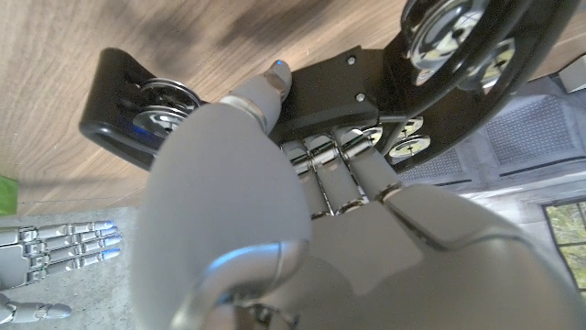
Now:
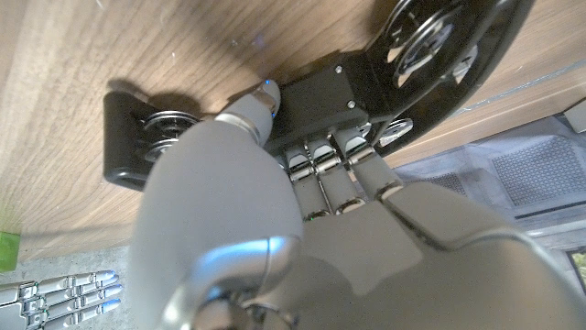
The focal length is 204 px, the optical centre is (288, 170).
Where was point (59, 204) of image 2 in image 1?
[56, 143]
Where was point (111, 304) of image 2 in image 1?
[111, 252]
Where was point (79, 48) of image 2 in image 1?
out of view
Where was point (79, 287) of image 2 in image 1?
[78, 235]
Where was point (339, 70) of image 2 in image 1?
moved
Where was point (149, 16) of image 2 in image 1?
out of view
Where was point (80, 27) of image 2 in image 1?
out of view
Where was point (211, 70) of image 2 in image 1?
out of view
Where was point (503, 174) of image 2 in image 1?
[493, 135]
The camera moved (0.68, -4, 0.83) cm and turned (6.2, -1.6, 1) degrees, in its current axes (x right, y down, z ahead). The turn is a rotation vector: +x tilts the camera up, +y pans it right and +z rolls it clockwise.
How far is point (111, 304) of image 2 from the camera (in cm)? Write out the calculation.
Same point in image 1: (111, 252)
Lens distortion: small, but non-square pixels can throw off triangulation
Depth by eye ≈ 40.7 cm
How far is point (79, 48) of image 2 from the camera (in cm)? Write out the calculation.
Same point in image 1: out of view, so can't triangulate
Depth by eye ≈ 9.8 cm
